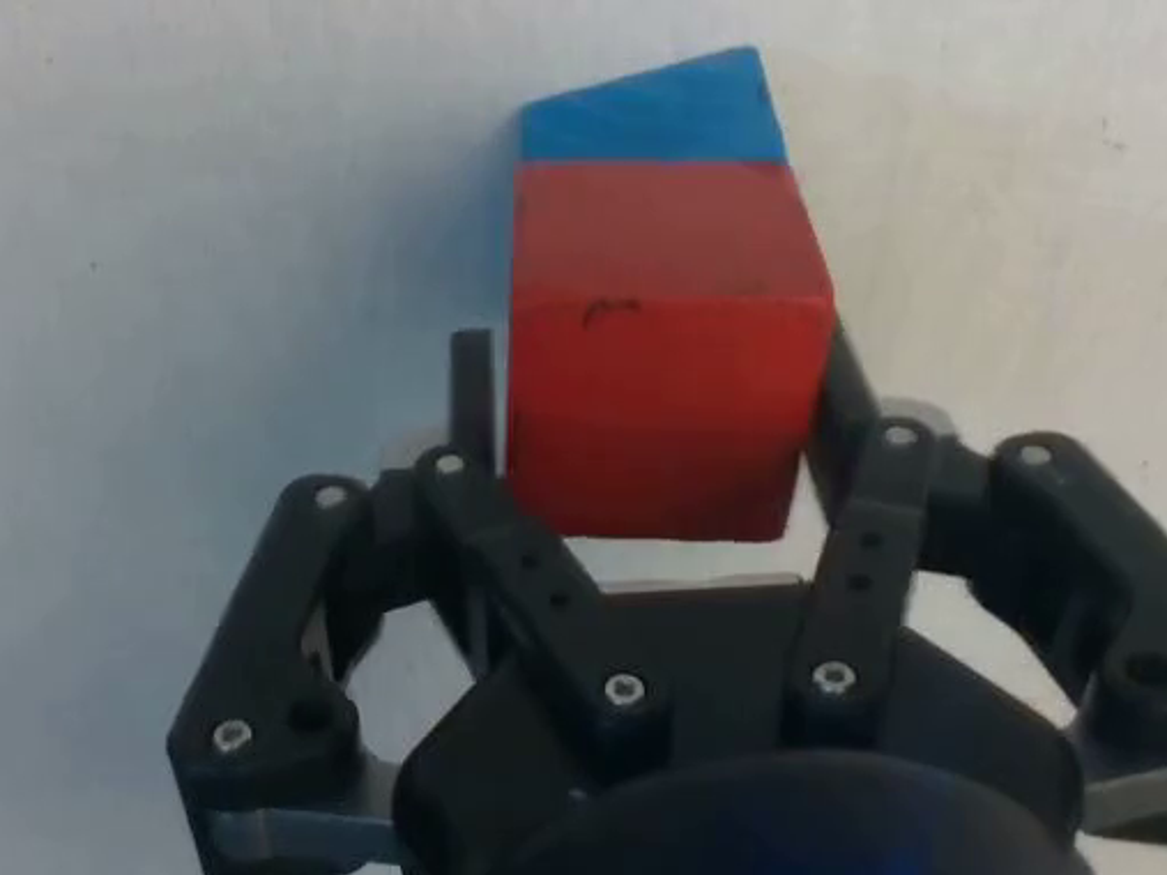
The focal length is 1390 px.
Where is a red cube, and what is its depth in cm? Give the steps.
Pixel: (673, 300)
Opposite edges: (512, 344), (825, 354)
Size in the image = sqrt((825 - 512)^2 + (354 - 344)^2) = 313 px
Physical size ≈ 4.2 cm
Depth = focal length * physical size / size in the image = 1390 * 4.2 / 313 = 18.7 cm
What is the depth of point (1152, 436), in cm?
34.2
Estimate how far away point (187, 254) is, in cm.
31.4
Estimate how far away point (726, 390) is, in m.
0.193
